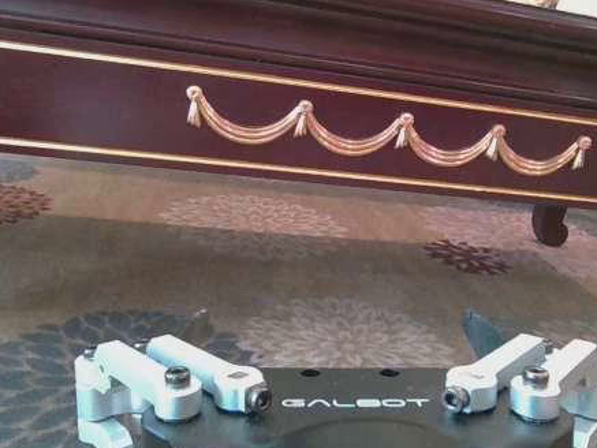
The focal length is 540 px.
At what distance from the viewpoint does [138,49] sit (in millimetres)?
495

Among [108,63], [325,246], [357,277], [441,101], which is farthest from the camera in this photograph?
[325,246]

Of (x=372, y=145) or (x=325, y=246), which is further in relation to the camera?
(x=325, y=246)

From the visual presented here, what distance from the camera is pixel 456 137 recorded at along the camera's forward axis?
0.571m

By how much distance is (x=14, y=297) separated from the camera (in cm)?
84.6

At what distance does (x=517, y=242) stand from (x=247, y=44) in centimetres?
117.7

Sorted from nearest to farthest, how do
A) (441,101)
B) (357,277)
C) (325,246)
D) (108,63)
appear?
(108,63)
(441,101)
(357,277)
(325,246)

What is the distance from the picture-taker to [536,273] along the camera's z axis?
4.107ft

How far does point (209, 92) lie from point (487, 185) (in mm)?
322

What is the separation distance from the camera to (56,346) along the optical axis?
74.5 cm

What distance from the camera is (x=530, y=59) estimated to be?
541 millimetres

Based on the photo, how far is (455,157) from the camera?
0.581m

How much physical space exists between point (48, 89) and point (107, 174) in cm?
106.5

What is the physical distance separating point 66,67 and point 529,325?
2.905ft

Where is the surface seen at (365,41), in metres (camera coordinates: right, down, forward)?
(0.066, -0.179, 0.515)

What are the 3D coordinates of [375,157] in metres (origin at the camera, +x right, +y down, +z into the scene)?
(0.082, -0.071, 0.569)

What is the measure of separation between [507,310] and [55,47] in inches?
35.70

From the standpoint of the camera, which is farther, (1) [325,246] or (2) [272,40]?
(1) [325,246]

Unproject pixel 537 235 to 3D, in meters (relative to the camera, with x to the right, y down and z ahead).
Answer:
(0.688, 0.033, 1.521)

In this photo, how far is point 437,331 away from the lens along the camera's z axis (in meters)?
0.936

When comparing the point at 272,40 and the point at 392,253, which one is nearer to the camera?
the point at 272,40

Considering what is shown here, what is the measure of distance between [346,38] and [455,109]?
0.143 m

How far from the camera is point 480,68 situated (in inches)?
21.35
